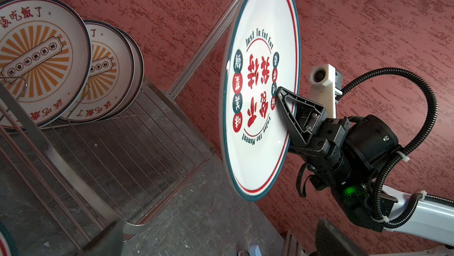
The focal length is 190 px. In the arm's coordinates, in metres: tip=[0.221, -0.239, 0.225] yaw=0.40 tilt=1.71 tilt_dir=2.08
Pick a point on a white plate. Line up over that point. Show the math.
White plate: pixel (259, 88)
Where the gripper would land: below the image
Error right in the image ≈ 0.005 m
Error up in the image ≈ 0.132 m
Image right, in the arm's axes = (cos(yaw), sin(yaw)) = (cos(0.40), sin(0.40)) = (0.921, 0.389)
Image up, in the arm's axes = (-sin(yaw), cos(yaw)) = (-0.389, 0.921)
Move = error right * image right + error up * image up = 0.005 * (0.921, 0.389) + 0.132 * (-0.389, 0.921) = (-0.047, 0.124) m
Target = tip + move = (0.221, -0.239) + (-0.047, 0.124) = (0.174, -0.115) m
Distance to move = sqrt((-0.047)^2 + 0.124^2) = 0.133 m
Lined up to begin with (within 0.02 m)? 0.133 >= 0.02, so no
